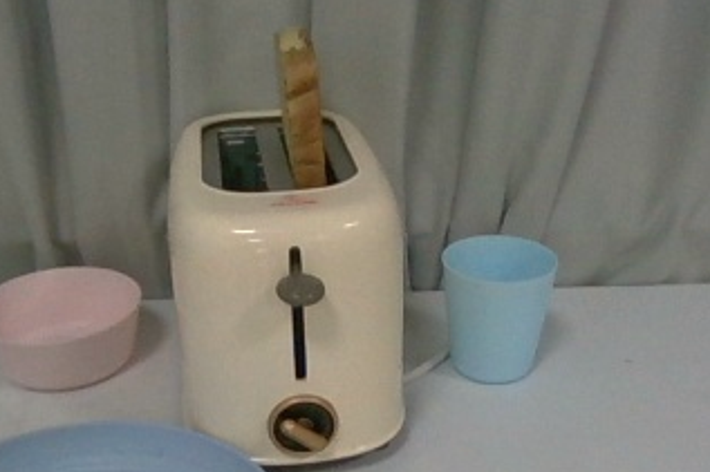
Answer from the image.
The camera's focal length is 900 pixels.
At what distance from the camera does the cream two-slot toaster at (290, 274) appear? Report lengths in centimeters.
It's roughly 46.2 cm from the lens.
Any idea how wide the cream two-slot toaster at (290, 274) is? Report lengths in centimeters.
Approximately 12.7 cm.
